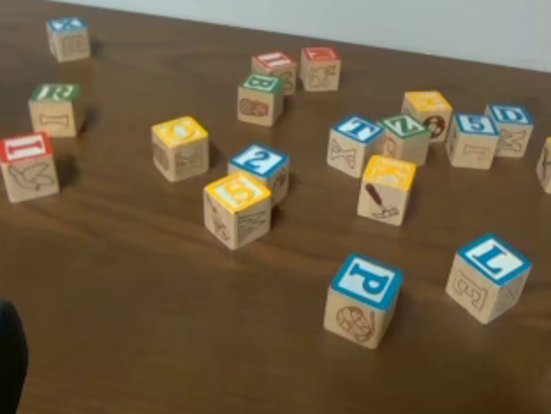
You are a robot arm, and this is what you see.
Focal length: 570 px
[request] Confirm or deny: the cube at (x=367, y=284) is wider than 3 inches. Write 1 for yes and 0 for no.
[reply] 0
